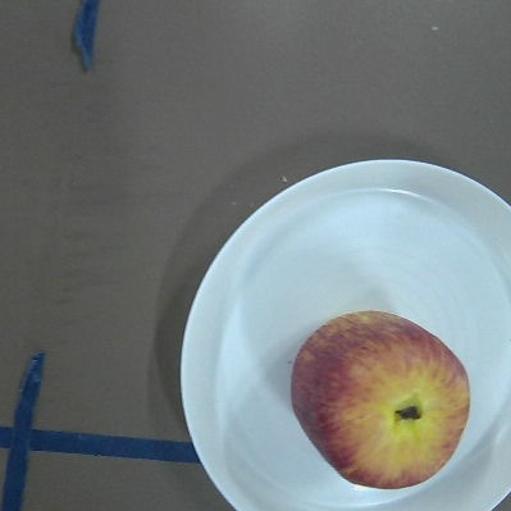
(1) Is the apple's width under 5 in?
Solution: Yes
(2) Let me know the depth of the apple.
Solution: 8.6 in
